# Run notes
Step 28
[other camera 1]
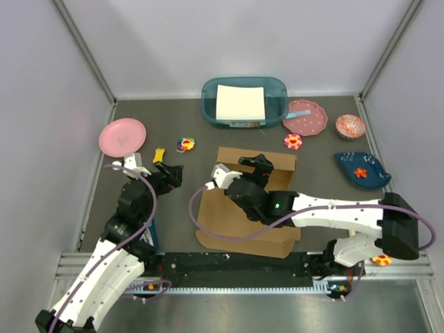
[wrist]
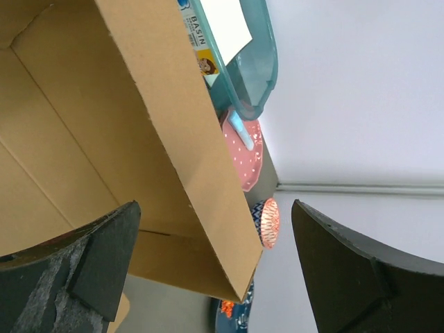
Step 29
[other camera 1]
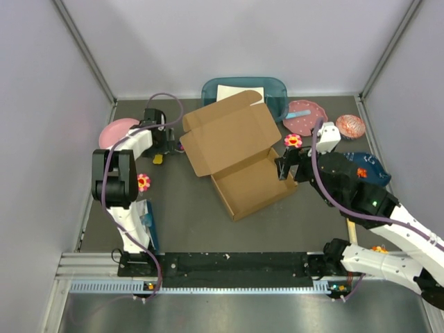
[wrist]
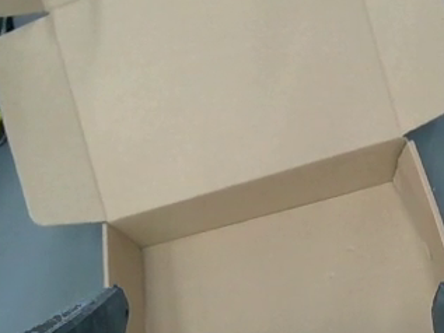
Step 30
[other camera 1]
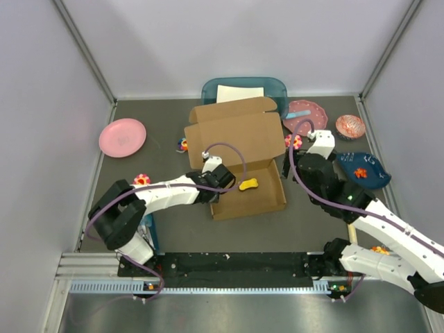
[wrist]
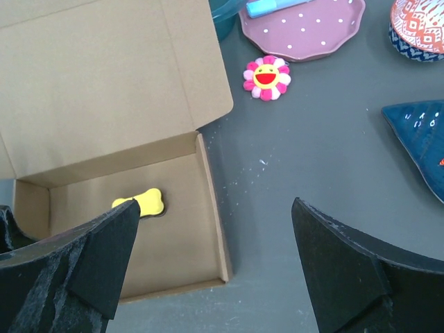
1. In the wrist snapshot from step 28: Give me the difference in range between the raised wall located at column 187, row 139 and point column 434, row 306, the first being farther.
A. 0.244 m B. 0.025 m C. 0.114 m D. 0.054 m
C
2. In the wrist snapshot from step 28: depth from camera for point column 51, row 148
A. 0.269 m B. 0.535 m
A
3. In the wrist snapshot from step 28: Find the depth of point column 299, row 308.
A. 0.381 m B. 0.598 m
B
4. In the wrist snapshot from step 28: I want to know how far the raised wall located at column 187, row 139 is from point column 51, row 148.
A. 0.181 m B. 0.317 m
A
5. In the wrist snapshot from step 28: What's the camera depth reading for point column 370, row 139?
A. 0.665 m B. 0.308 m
A
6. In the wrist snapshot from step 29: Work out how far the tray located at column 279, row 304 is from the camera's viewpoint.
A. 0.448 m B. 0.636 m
A
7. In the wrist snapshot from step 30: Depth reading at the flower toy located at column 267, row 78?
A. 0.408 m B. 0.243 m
A
